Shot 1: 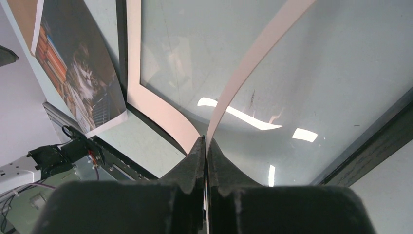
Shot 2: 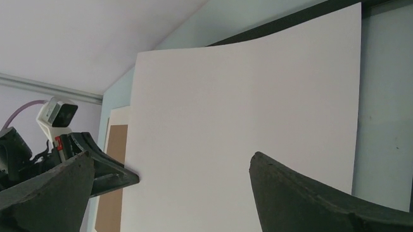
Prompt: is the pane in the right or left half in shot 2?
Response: Right

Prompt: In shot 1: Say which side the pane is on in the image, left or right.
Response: Right

